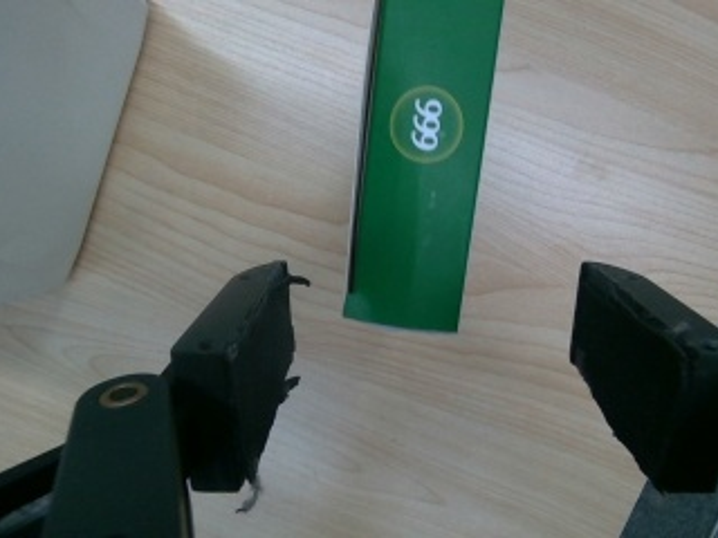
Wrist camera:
### What distance is pixel column 28, row 261 from the camera at?
~0.215 m

### depth from camera for pixel column 456, row 119
~0.103 m

### Let me know the depth of the carton near column 422, row 169.
~0.105 m

### Next: pixel column 537, row 149 or pixel column 409, row 202, which is closer to the camera?
Pixel column 409, row 202

### Would you say pixel column 586, row 258 sits under 0.1 m away from the camera? Return a boolean.
False

### Hey, which is nearer the camera, pixel column 37, row 424 or pixel column 393, row 189?
Pixel column 393, row 189

